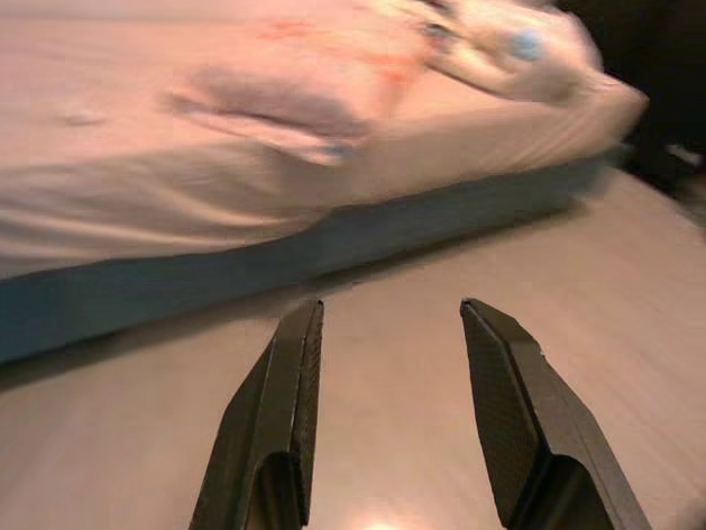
Taking depth into account, the spot at column 166, row 103 and the spot at column 537, row 72 are 84.2 centimeters apart.
Taking depth into account, the pillow @ column 286, row 101 and the spot at column 210, row 113 are 15.7 centimeters apart.
Taking depth into account, the spot at column 561, row 455 and the spot at column 361, row 160 are 92.4 centimeters apart.
Taking depth into account, the spot at column 329, row 185 and the spot at column 195, row 237 are 28.8 centimeters apart.
Between the spot at column 166, row 103 and the spot at column 561, row 455, the greater distance from the camera belongs to the spot at column 166, row 103.
Between the spot at column 537, row 72 and the spot at column 210, row 113, the one that comes first in depth is the spot at column 210, row 113.
The z-distance from the camera to the pillow @ column 286, row 101 is 85.4 centimeters.
